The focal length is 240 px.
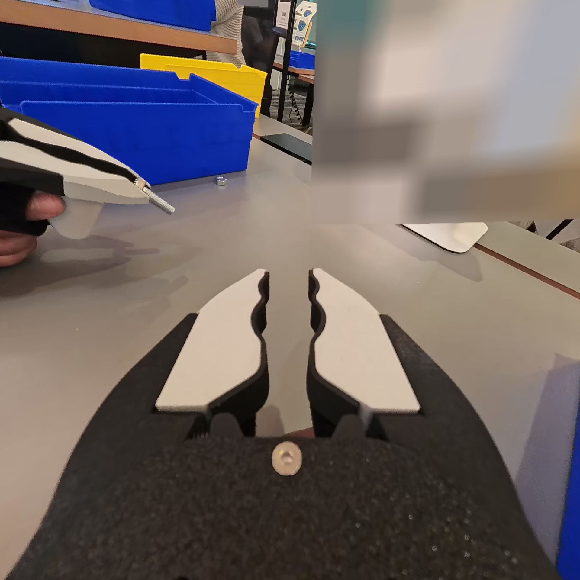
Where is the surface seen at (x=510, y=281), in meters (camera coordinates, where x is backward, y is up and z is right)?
(-0.337, 0.012, 0.305)

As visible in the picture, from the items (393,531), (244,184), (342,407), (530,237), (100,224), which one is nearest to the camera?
(393,531)

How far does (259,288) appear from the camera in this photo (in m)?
0.109

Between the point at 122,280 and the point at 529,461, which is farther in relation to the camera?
the point at 122,280

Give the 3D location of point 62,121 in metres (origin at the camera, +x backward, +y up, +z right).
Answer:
(-0.252, 0.174, -0.235)

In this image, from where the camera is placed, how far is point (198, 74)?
539 millimetres

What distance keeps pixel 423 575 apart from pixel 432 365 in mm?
48

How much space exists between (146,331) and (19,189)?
123 mm

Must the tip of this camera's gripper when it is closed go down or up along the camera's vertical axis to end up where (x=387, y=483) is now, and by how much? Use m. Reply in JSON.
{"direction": "down", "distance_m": 0.046}

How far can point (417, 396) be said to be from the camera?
6.5 cm

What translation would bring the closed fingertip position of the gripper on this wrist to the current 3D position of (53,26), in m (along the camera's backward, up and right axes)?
(-0.322, 0.495, -0.451)

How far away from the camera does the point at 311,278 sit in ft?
0.388

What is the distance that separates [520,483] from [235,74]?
0.834 meters

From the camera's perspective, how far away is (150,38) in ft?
1.881

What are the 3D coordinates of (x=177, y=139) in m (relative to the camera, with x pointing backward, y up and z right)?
(-0.335, 0.208, -0.155)

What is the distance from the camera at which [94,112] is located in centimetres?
26.2

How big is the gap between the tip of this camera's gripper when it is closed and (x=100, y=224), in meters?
0.267

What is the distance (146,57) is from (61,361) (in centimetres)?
68.0

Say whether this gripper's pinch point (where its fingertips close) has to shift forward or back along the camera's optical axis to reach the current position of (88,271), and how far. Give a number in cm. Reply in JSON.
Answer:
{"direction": "forward", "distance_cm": 8.8}

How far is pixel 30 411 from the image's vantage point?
5.92 inches

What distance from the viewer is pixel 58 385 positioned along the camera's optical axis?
6.41 inches

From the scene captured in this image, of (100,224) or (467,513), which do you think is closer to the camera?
(467,513)

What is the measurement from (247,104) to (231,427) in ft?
1.544

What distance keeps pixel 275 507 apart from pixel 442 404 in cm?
4.8

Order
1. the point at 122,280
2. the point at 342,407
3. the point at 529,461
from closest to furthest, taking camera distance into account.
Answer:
the point at 342,407
the point at 529,461
the point at 122,280

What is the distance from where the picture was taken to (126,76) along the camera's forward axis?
16.06 inches

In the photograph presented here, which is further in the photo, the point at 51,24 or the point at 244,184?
the point at 51,24
